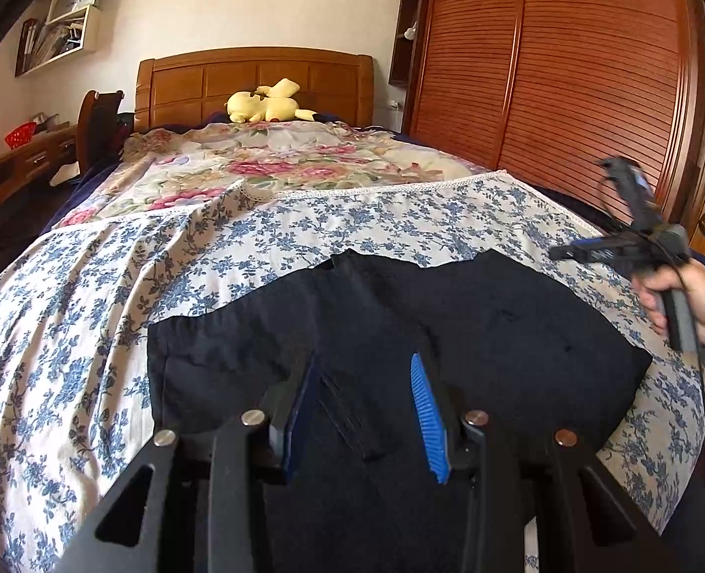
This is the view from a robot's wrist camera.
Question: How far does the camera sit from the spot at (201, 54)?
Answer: The z-distance from the camera to the spot at (201, 54) is 1.187 metres.

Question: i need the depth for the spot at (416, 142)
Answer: The spot at (416, 142) lies at roughly 1.339 metres from the camera.

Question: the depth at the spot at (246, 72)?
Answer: In camera coordinates, the spot at (246, 72) has a depth of 1.337 metres.

